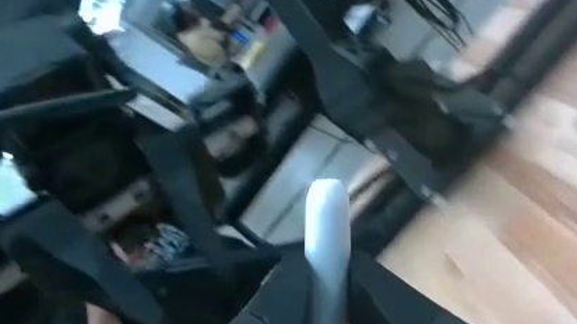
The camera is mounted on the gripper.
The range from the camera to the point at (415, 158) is 488 millimeters.
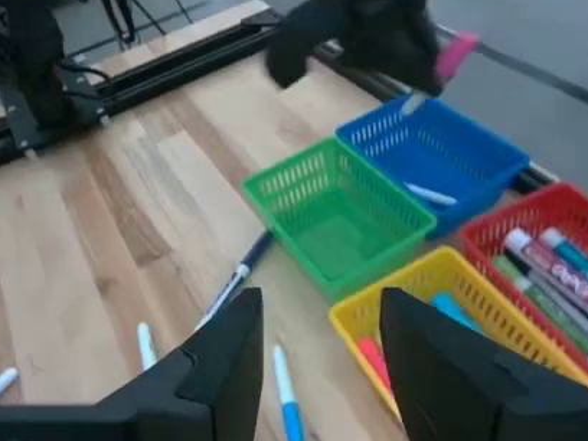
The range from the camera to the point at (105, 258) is 479 millimeters.
